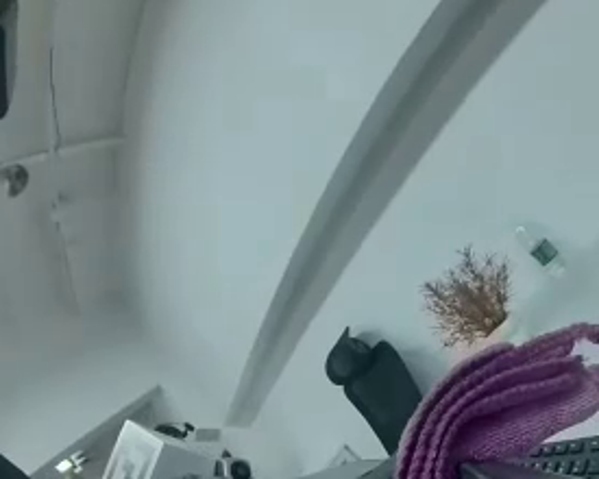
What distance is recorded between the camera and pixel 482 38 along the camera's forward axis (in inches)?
30.96

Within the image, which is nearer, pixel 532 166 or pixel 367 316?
pixel 532 166

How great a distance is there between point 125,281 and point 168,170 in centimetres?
159.8

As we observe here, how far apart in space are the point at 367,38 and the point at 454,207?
0.564 meters

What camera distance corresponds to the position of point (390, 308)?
1225mm

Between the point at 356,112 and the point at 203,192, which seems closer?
the point at 356,112

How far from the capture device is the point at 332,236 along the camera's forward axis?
1.360 metres

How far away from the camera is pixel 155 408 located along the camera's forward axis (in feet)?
9.532

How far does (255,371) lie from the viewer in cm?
205.9

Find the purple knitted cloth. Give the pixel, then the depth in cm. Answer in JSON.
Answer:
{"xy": [489, 397], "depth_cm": 8.0}

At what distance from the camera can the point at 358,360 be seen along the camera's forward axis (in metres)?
1.269

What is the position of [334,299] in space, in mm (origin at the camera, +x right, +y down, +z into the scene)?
(144, 259, 1443)

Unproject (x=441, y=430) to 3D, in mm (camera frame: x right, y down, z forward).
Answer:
(38, 56, 80)

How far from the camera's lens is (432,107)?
3.098 ft

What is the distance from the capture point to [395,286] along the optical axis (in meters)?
1.186

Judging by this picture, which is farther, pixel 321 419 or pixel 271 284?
pixel 321 419

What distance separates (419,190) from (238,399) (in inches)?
78.21

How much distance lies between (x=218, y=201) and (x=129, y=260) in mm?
1548
